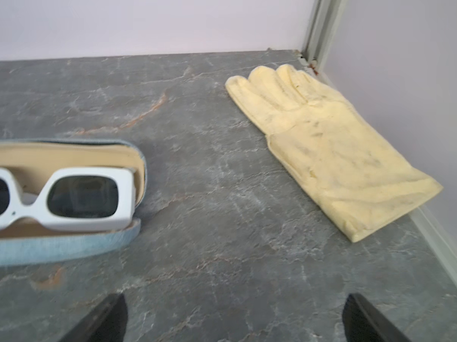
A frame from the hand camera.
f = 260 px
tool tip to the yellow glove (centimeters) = 23.1
